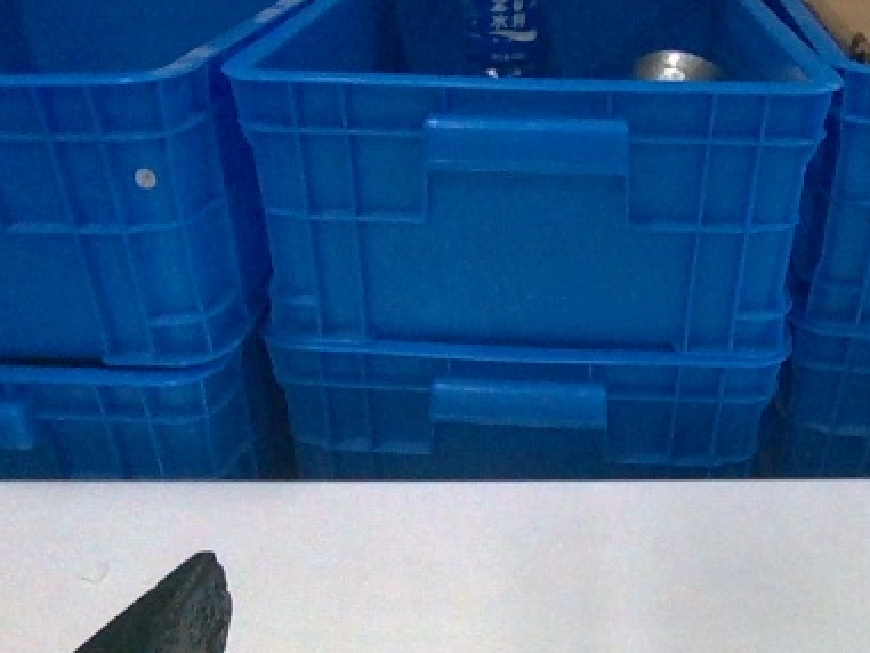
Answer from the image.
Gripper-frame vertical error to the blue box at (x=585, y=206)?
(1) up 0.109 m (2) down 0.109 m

2

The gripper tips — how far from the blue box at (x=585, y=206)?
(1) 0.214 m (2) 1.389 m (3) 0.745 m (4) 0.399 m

4

